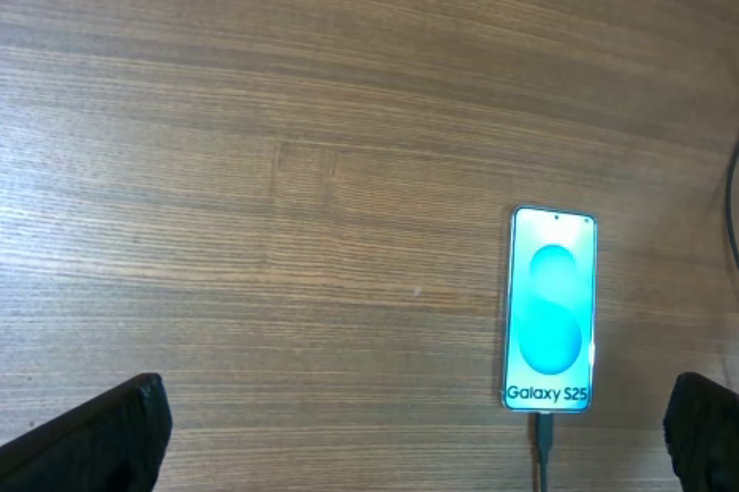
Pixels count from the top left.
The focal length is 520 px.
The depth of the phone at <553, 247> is 382 millimeters.
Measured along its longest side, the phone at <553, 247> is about 145 millimeters.
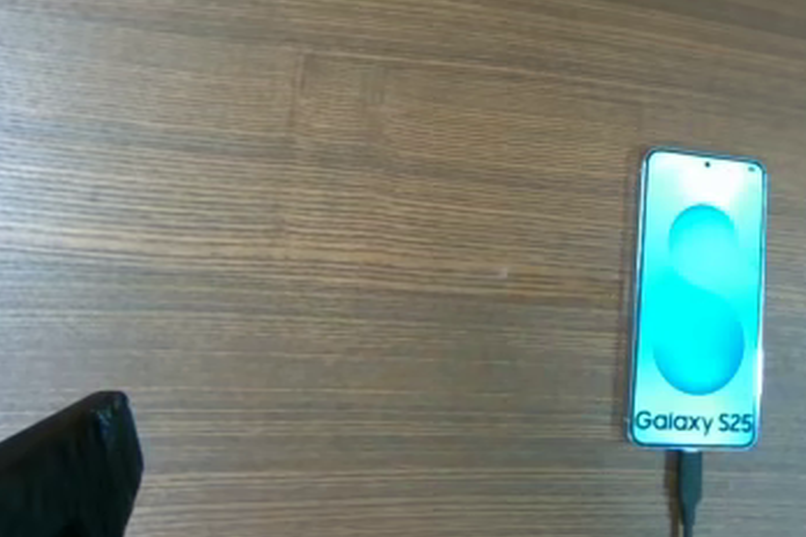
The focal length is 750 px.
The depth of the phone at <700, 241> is 380 millimeters.
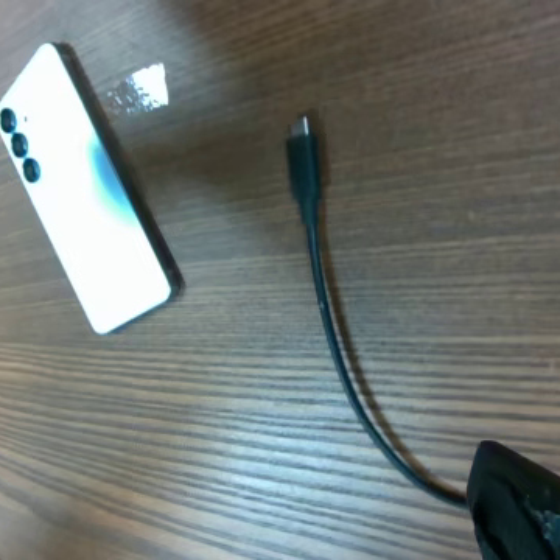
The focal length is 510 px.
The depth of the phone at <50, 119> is 274 millimeters.
